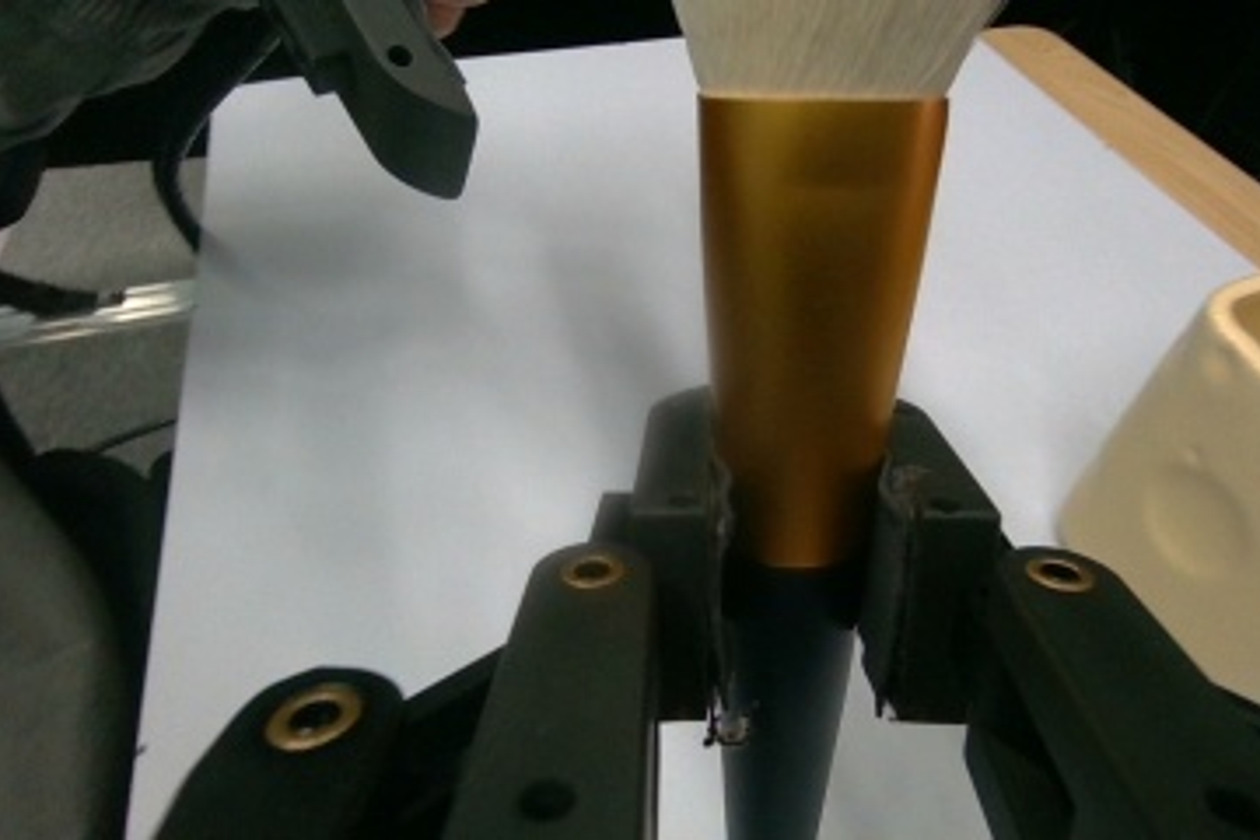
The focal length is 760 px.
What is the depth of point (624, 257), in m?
0.37
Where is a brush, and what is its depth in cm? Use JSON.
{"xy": [824, 71], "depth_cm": 6.1}
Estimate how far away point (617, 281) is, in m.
0.36
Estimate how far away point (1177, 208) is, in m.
0.41
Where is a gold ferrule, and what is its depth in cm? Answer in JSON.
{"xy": [817, 166], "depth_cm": 6.6}
